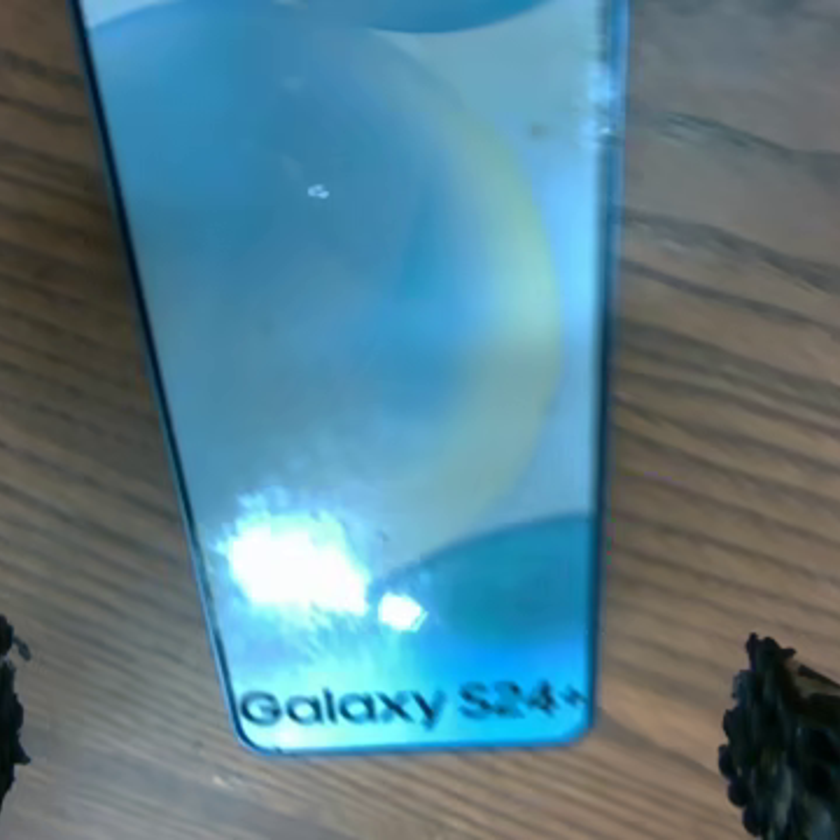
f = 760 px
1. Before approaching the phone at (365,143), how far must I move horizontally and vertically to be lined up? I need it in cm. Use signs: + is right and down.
(-0.2, -6.0)
